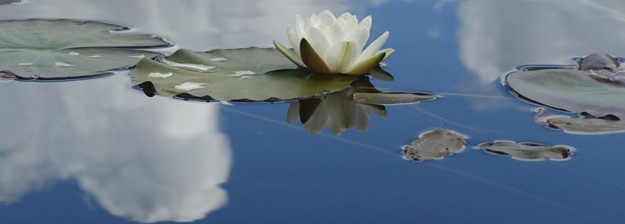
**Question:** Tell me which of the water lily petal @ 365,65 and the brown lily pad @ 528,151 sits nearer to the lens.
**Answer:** the brown lily pad

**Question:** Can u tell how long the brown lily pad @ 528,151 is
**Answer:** 7.5 centimetres

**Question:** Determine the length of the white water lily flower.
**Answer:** 11.2 centimetres

